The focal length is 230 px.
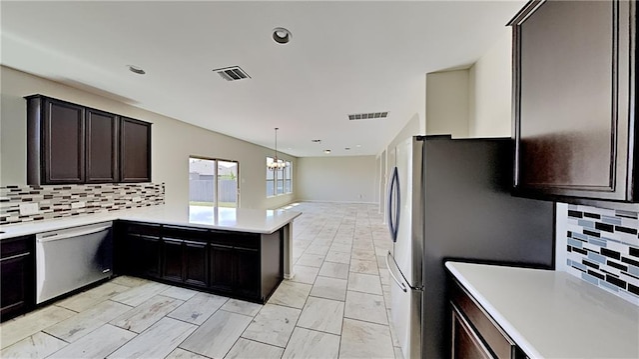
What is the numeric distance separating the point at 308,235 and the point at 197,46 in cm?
424

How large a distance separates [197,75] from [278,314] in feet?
9.03

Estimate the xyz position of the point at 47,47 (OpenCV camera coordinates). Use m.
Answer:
(-2.45, -1.19, 2.08)

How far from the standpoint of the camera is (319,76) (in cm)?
265

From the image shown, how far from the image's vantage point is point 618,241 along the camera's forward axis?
3.71ft

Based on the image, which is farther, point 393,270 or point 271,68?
point 271,68

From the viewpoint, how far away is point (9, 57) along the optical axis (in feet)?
7.47

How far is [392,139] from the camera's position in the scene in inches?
253

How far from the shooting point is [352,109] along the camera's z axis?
12.8 feet

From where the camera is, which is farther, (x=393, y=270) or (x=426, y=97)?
(x=426, y=97)

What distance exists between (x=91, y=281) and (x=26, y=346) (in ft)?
3.34

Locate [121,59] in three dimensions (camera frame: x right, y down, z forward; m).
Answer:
(-1.96, -1.19, 2.28)

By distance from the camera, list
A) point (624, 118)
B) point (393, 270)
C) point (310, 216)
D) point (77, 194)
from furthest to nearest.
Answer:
point (310, 216), point (77, 194), point (393, 270), point (624, 118)

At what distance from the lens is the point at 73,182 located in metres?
2.74

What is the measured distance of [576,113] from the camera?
39.0 inches

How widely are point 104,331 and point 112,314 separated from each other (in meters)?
0.30

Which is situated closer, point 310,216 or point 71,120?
point 71,120

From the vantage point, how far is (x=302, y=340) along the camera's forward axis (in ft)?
6.53

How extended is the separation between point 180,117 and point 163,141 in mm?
562

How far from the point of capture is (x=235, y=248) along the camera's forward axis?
2.59m

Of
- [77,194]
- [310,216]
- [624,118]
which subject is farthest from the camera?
[310,216]

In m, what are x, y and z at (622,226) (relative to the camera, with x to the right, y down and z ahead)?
(1.47, 0.23, 1.12)

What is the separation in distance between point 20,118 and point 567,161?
186 inches
